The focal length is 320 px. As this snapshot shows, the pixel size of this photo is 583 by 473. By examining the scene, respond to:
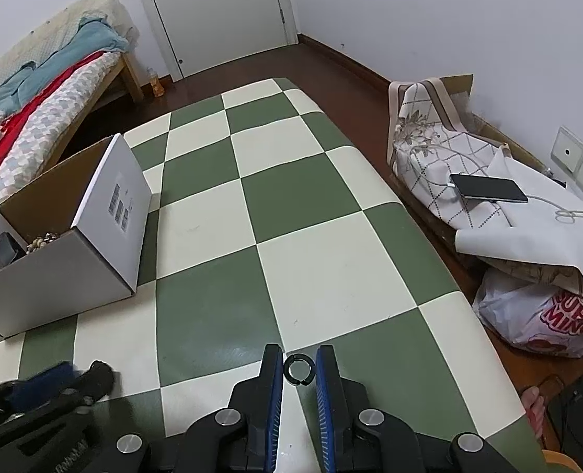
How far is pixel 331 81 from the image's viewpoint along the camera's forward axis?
1.43 meters

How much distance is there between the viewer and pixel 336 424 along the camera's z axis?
2.69 inches

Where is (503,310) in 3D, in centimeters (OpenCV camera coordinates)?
(38.1, 12.3, 47.6)

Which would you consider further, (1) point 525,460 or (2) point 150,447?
(1) point 525,460

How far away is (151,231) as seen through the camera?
0.794 ft

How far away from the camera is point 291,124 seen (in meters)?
0.31

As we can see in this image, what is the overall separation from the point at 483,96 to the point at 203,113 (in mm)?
717

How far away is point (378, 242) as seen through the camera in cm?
19.2

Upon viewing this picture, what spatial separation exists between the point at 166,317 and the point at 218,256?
0.172ft

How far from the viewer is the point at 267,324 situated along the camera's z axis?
16.9 cm

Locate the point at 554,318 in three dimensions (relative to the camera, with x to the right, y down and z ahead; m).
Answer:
(0.424, 0.118, 0.379)

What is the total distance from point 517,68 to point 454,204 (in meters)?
0.39

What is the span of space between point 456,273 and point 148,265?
635mm

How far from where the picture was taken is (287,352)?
0.16m

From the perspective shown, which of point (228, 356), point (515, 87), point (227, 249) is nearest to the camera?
point (228, 356)

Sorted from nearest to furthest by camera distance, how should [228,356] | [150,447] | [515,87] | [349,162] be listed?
[150,447], [228,356], [349,162], [515,87]

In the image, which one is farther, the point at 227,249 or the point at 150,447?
the point at 227,249

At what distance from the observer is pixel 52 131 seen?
0.71 meters

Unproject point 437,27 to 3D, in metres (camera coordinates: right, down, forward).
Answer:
(0.417, -0.628, 0.729)

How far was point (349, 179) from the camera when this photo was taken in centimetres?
23.6

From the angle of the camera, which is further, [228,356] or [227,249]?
[227,249]

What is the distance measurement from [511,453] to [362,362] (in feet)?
0.30

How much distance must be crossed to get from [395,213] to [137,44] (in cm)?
224.4
